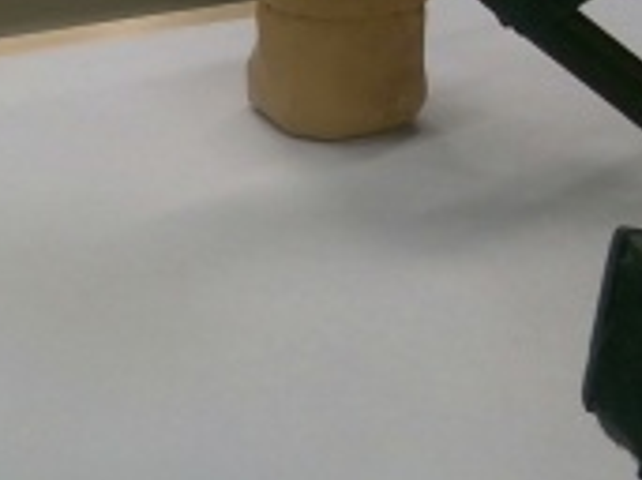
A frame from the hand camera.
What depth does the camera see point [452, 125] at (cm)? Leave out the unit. 42.3
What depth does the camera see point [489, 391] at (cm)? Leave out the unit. 24.9
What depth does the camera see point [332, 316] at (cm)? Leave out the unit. 27.0
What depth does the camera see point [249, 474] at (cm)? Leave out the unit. 20.7
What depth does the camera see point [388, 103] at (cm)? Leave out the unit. 38.8
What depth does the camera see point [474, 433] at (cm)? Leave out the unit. 23.3
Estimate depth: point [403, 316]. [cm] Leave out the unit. 27.6
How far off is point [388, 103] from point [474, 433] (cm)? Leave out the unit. 19.2
